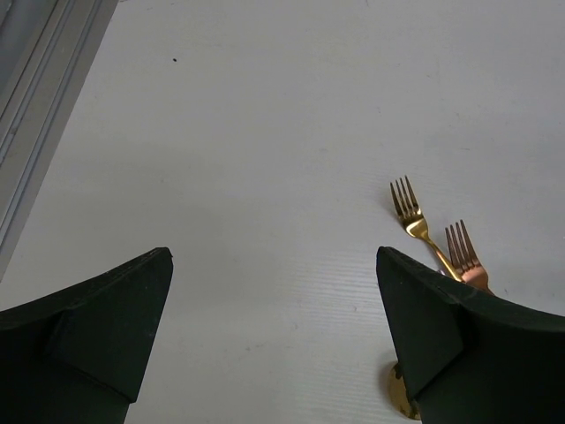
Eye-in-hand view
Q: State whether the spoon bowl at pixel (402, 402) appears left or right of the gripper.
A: right
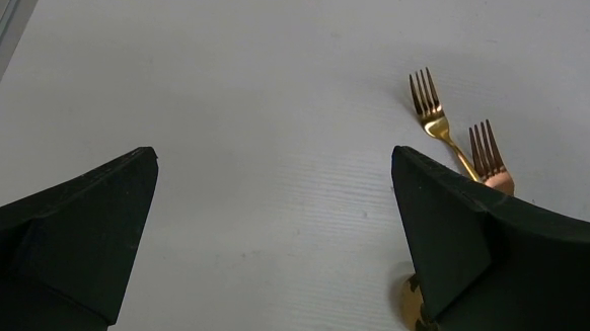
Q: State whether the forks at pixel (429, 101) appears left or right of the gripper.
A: right
